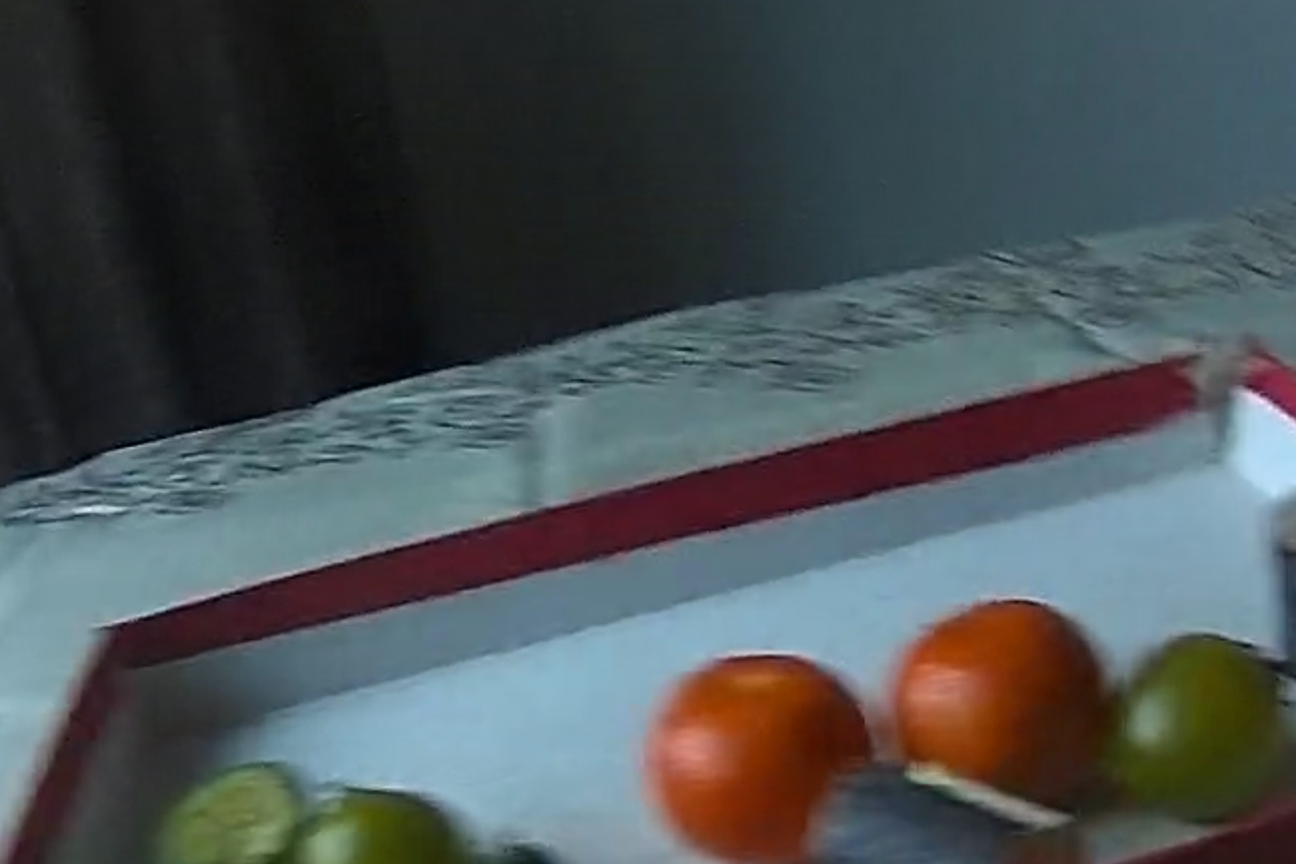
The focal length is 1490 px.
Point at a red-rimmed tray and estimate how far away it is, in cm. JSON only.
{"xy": [492, 673], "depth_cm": 37.4}
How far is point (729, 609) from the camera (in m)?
0.380
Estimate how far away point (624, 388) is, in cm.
56.1
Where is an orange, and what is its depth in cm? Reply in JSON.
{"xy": [757, 735], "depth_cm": 27.1}
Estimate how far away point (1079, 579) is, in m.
0.362
